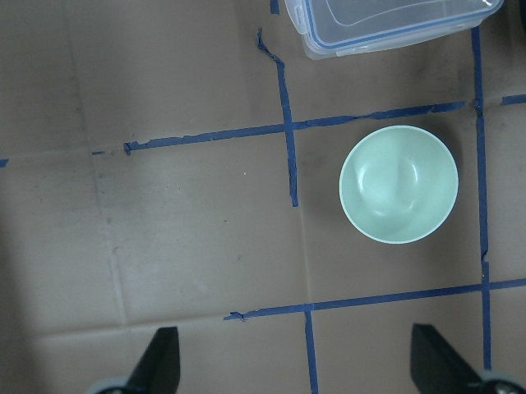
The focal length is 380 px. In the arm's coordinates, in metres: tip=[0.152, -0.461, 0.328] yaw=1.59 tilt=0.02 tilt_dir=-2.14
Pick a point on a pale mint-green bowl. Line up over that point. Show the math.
Pale mint-green bowl: pixel (399, 185)
Spot straight below the gripper: (278, 220)
Gap right in the picture ≈ 0.153 m
Gap up in the picture ≈ 0.043 m
Picture right, in the arm's axes = (cos(yaw), sin(yaw)) = (cos(1.59), sin(1.59)) = (-0.019, 1.000)
Picture up, in the arm's axes = (-sin(yaw), cos(yaw)) = (-1.000, -0.019)
Move = gap right × picture right + gap up × picture up = 0.153 × (-0.019, 1.000) + 0.043 × (-1.000, -0.019) = (-0.046, 0.152) m
Goal = tip + move = (0.152, -0.461) + (-0.046, 0.152) = (0.106, -0.309) m
Length of the move = √((-0.046)² + 0.152²) = 0.159 m
Already lined up (within 0.02 m)? 0.159 ≥ 0.02, so no
